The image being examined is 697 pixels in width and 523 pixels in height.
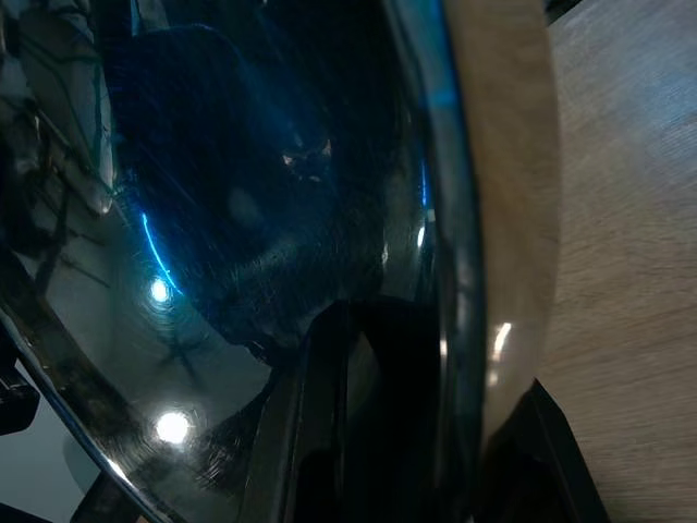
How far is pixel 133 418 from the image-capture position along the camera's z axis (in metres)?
0.152

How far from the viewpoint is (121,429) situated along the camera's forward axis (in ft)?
0.487

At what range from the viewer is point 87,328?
0.533 ft

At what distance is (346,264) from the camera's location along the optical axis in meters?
0.114

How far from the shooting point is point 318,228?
0.393 ft

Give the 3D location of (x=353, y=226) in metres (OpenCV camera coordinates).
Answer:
(0.002, -0.008, 0.114)

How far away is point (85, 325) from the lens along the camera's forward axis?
163 millimetres

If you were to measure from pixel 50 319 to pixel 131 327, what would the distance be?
32mm

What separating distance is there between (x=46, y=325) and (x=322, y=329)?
0.424ft

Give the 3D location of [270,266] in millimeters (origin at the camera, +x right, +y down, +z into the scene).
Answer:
(-22, 3, 130)

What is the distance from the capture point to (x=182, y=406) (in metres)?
0.147

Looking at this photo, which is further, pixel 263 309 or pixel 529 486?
pixel 263 309

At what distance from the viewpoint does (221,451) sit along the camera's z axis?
0.131 m

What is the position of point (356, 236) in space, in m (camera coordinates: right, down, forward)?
(0.002, -0.005, 0.113)

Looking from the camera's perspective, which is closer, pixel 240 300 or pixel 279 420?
pixel 279 420

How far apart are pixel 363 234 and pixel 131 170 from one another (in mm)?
90

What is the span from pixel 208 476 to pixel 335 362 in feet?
0.244

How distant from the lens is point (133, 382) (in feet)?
0.509

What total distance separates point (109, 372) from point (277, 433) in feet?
0.384
